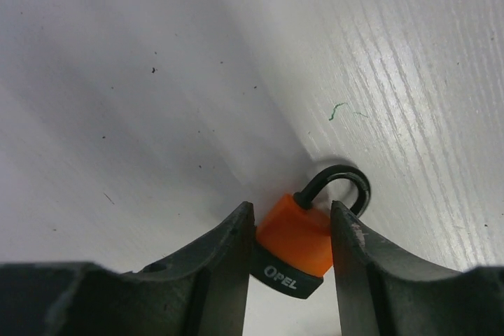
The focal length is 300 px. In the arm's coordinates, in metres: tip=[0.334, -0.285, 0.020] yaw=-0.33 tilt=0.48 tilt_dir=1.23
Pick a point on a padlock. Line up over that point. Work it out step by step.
Padlock: pixel (292, 253)
Going straight down, the gripper lands at: (292, 206)
Error right in the image ≈ 0.000 m
Error up in the image ≈ -0.019 m
Image right, in the arm's axes = (cos(yaw), sin(yaw)) = (cos(-0.33), sin(-0.33)) = (0.946, -0.324)
Image up, in the arm's axes = (-sin(yaw), cos(yaw)) = (0.324, 0.946)
Move = error right × image right + error up × image up = 0.000 × (0.946, -0.324) + (-0.019) × (0.324, 0.946) = (-0.006, -0.018) m
New position = tip + move = (0.334, -0.285) + (-0.006, -0.018) = (0.328, -0.303) m
Distance to move = √((-0.006)² + (-0.018)²) = 0.019 m
Lined up to begin with (within 0.02 m)? 0.019 < 0.02, so yes
